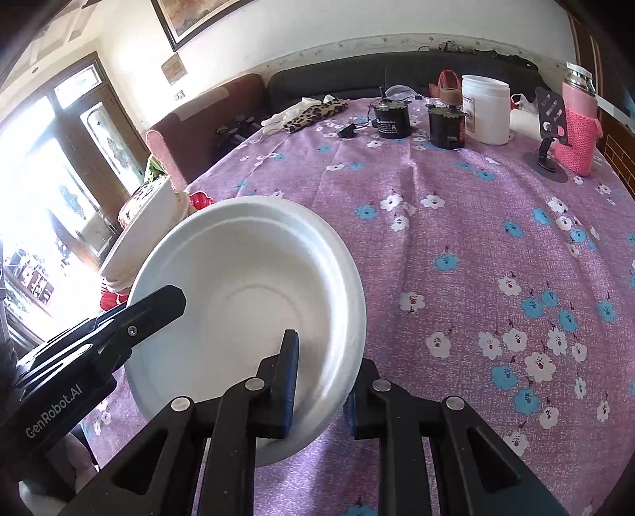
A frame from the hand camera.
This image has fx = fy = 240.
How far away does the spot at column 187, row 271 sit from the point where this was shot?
13.6 centimetres.
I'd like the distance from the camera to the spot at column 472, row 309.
15.0 centimetres.
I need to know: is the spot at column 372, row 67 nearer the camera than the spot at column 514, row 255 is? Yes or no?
No.
